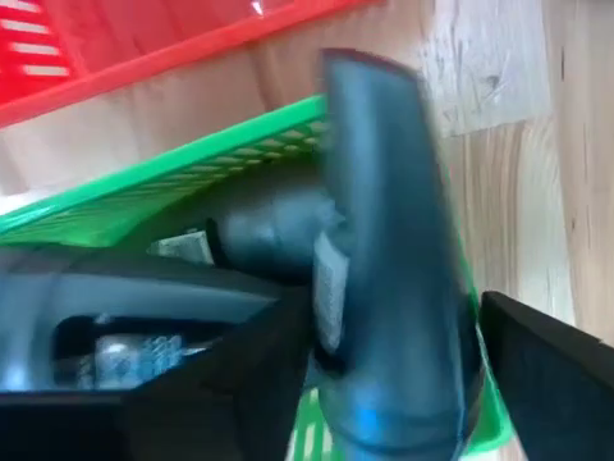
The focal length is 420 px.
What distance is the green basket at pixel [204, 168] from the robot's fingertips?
roughly 2.5 in
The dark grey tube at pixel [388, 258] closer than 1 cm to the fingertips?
no
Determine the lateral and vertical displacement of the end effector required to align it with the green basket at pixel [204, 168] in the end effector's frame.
2.1 in left / 1.3 in up
